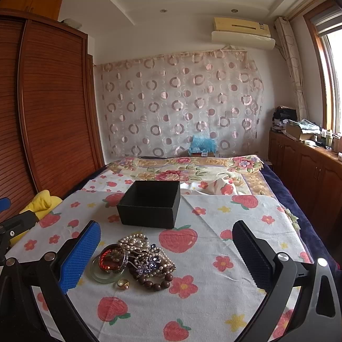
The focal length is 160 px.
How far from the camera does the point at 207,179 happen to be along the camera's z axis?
1.172 m

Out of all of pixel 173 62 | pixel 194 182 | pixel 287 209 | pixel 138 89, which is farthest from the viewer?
pixel 138 89

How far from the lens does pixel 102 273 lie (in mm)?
228

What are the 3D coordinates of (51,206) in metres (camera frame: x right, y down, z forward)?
(-0.544, 0.159, 0.579)

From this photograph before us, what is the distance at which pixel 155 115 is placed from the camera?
2.120 metres

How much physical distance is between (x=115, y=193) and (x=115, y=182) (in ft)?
2.212

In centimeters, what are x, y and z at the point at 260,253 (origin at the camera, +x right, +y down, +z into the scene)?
(4.7, 4.2, 6.7)

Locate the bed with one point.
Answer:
[220, 250]

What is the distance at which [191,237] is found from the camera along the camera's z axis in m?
0.310

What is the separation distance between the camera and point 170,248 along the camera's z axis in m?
0.286

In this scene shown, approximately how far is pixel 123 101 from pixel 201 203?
2.123 meters

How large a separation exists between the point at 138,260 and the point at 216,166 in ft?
4.051

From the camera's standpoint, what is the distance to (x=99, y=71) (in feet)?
6.381

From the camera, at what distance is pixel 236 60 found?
65.30 inches

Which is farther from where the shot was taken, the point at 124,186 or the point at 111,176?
the point at 111,176

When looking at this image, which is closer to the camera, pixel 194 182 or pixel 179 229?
pixel 179 229

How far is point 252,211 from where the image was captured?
1.208 ft

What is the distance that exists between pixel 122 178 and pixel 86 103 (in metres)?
0.768
